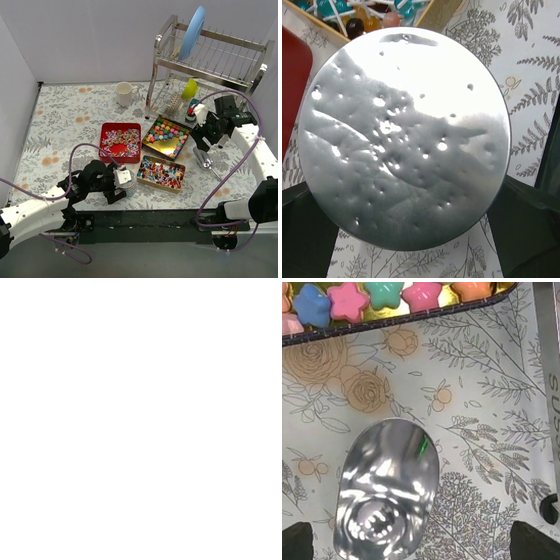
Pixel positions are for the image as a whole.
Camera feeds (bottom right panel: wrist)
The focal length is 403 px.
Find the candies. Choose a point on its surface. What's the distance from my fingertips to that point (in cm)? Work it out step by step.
Where the fingertips would meet: at (411, 531), depth ≈ 14.9 cm
Candies: at (348, 299), depth ≈ 22.8 cm
Ahead = object depth - fingertip depth = 22.8 - 14.9 = 7.9 cm
Right of the fingertips ≈ -3.6 cm
Down from the fingertips ≈ -12.2 cm
Straight-line distance = √(ahead² + right² + down²) = √(7.9² + (-3.6)² + (-12.2)²) = 15.0 cm
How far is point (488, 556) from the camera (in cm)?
31.6
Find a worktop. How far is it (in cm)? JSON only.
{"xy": [497, 485], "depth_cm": 29.6}
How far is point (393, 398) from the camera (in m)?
0.27
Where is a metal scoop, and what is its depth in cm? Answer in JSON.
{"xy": [386, 490], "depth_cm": 23.1}
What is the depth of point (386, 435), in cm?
21.2
